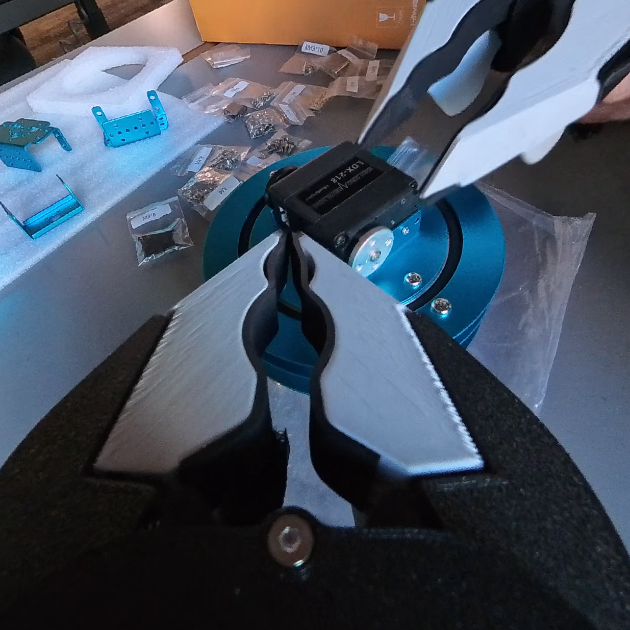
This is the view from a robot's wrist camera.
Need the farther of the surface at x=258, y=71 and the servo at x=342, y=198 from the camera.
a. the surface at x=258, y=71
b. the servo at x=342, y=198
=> a.
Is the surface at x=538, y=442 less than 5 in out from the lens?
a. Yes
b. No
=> a.
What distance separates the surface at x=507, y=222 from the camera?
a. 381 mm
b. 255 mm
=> b.
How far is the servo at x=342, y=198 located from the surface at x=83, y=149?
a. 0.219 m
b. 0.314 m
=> b.
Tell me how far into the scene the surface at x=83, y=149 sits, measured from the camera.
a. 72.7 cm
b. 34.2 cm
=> b.
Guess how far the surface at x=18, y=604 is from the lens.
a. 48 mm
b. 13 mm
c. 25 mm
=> a.
